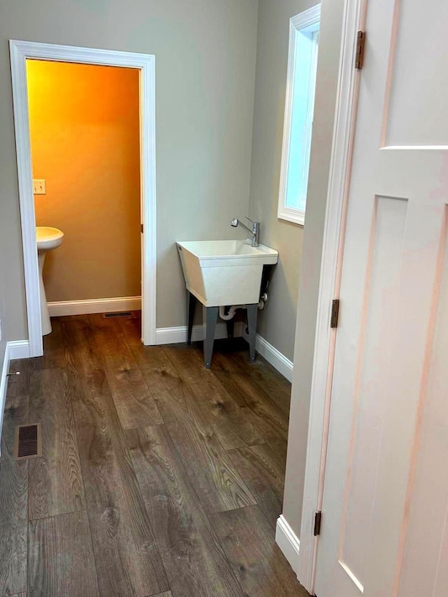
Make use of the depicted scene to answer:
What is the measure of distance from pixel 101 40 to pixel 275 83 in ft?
3.86

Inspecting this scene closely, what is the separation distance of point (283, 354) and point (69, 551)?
1914mm

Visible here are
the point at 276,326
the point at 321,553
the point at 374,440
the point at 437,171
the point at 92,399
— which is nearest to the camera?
the point at 437,171

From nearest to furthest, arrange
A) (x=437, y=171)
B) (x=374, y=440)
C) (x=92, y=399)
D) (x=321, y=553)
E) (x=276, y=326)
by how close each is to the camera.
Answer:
(x=437, y=171) < (x=374, y=440) < (x=321, y=553) < (x=92, y=399) < (x=276, y=326)

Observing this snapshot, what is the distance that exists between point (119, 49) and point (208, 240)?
4.76ft

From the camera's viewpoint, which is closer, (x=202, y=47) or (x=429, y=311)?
(x=429, y=311)

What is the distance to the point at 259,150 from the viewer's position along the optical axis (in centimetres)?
351

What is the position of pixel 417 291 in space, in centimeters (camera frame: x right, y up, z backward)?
(45, 2, -113)

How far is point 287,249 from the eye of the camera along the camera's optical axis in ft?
10.6

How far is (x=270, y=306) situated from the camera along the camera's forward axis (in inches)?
140

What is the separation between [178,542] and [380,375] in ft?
3.71

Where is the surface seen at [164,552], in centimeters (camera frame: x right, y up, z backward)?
(-22, -95, -186)

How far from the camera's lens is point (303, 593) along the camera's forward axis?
170 centimetres

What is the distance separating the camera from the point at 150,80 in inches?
128

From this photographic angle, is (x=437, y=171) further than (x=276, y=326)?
No

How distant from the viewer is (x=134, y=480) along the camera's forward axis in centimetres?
225

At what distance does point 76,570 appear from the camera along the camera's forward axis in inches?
69.2

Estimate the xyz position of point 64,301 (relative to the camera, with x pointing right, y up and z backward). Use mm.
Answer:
(-1452, -28, -4413)

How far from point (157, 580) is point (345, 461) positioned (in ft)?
2.72

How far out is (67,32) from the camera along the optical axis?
3.02 meters

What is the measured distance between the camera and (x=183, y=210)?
359cm

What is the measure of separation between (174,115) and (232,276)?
123 cm

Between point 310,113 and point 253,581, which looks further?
point 310,113
